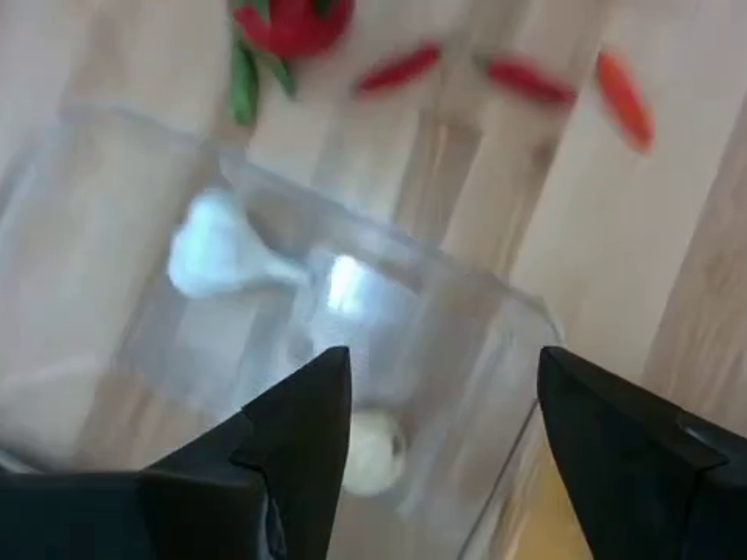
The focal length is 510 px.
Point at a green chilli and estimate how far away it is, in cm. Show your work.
Pixel: (243, 63)
Endpoints: (244, 44), (244, 125)
Size in the image = 125 − 44 = 81 px
Real size ≈ 5.0 cm
Distance = focal length × real size / size in the image = 510 × 5.0 / 81 = 31.5 cm
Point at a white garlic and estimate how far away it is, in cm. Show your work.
Pixel: (223, 259)
Endpoints: (193, 296), (256, 234)
Size in the image = √((256 − 193)² + (296 − 234)²) = 88 px
Real size ≈ 4.6 cm
Distance = focal length × real size / size in the image = 510 × 4.6 / 88 = 26.7 cm
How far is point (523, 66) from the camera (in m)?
0.290
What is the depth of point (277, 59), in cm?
30.5
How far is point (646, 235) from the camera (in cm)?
28.5
